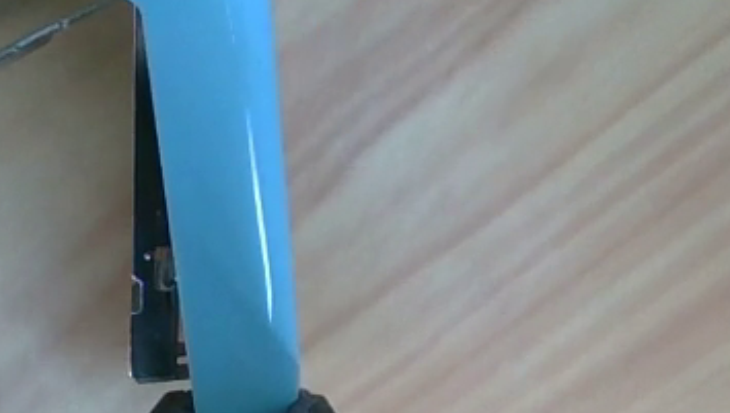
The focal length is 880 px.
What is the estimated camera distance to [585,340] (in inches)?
6.81

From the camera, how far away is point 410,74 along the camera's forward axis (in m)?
0.150

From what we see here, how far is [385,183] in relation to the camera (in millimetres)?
154

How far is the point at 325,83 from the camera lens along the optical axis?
14.7cm

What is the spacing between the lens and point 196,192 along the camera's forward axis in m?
0.108

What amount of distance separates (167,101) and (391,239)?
6.2 cm

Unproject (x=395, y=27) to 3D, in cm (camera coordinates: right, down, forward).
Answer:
(0.4, -2.8, 14.7)

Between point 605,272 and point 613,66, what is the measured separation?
3.7 centimetres

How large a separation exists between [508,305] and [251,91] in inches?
3.11

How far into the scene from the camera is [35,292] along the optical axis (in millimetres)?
144

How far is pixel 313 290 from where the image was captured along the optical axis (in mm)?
157

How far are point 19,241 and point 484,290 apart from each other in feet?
0.272

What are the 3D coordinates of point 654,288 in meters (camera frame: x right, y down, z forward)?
(0.053, 0.016, 0.173)

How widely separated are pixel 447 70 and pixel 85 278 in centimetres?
7.0

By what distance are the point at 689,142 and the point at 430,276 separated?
51 mm

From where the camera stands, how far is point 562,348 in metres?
0.173

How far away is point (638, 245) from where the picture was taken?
169 millimetres

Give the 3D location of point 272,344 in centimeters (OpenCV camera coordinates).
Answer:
(-1.3, 1.9, 11.9)
